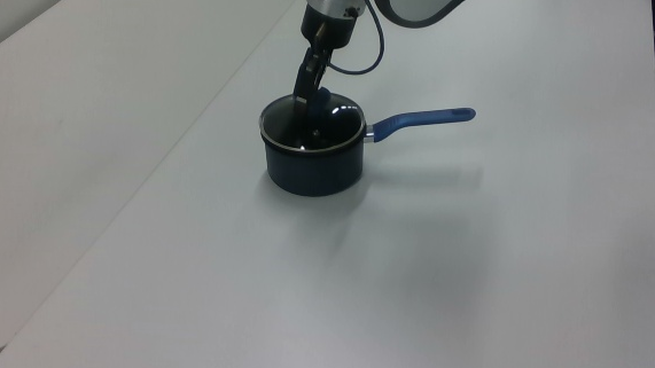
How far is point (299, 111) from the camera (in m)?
1.056
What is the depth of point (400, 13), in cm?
83.4
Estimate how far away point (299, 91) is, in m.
1.019
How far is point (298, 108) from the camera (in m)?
1.056
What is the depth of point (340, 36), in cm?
97.7
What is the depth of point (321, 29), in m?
0.968
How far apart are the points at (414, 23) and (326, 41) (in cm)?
16.5
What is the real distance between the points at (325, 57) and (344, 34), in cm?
5.3
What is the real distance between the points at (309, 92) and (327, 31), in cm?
9.2
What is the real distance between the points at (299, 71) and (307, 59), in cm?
2.7
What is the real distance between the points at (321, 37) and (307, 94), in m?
0.086
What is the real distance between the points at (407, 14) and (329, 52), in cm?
22.1
